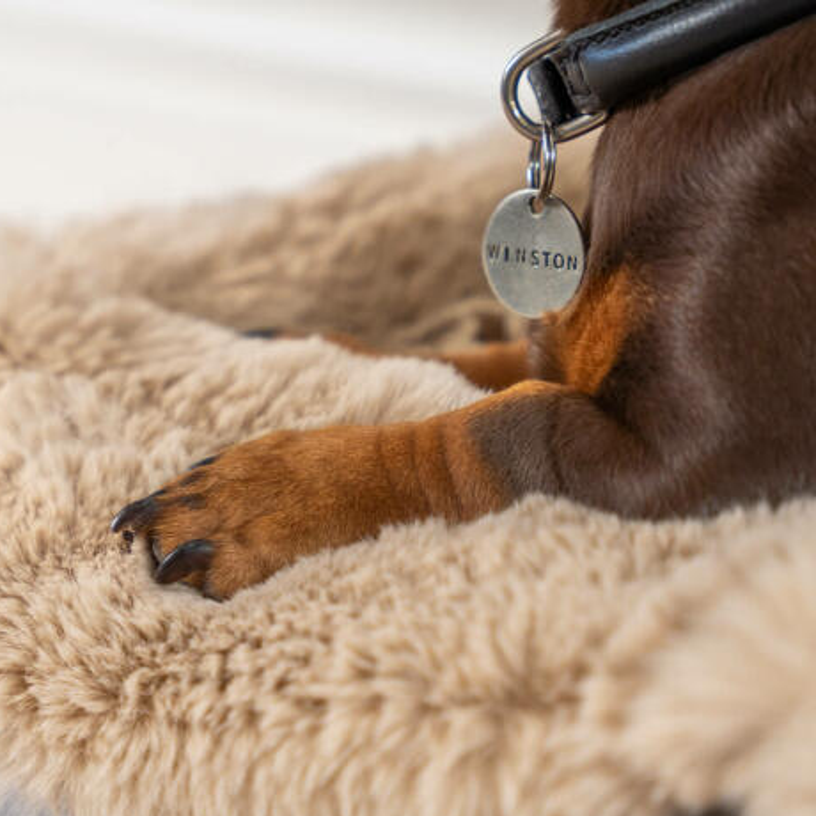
(1) I want to know how far the round metal dog tag near [533, 254] is from the metal split ring near [541, 165]. Reply in plain English.
Solution: Roughly 18 mm.
(2) What's the real length of the metal split ring near [541, 165], longest dimension? Reply in plain English.
Solution: Maybe 16 mm.
(3) Could you tell me the width of the metal d-ring near [515, 94]? Reply in plain English.
Solution: 19 mm
(4) Wider than 10 mm? I mean the round metal dog tag near [533, 254].
Solution: Yes.
(5) How far back from the lens is the round metal dog tag near [533, 254]? Reply in plain English.
Solution: Approximately 293 mm.
